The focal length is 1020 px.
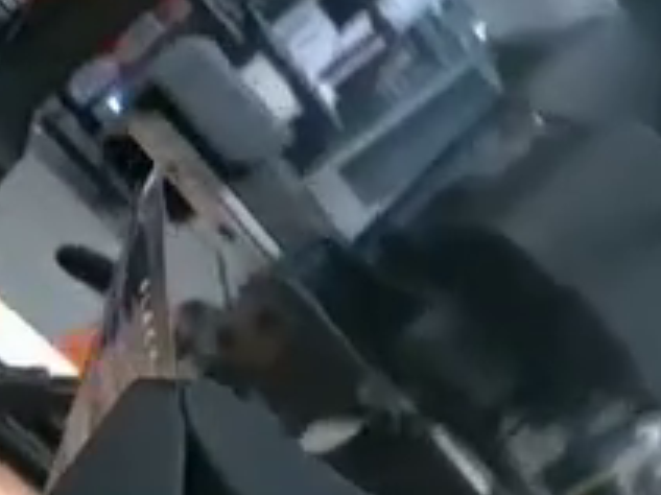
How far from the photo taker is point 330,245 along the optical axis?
23.6 cm

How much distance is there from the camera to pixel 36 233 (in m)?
3.304

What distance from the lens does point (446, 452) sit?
9.25 inches

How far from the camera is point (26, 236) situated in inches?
126.14

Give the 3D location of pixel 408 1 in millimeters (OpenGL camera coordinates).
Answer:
(293, 1006, -4343)

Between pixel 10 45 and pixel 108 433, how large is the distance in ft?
1.549

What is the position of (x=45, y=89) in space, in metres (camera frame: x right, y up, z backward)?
(-0.152, 0.085, -0.527)

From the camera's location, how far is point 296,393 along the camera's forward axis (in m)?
0.232

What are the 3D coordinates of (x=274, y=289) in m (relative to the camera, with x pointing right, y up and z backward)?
(-0.013, -0.009, -0.230)

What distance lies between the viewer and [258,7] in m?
4.154

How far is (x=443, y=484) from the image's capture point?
9.19 inches

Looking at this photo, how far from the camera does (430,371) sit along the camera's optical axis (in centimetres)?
23.5

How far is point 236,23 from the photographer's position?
412.6 centimetres
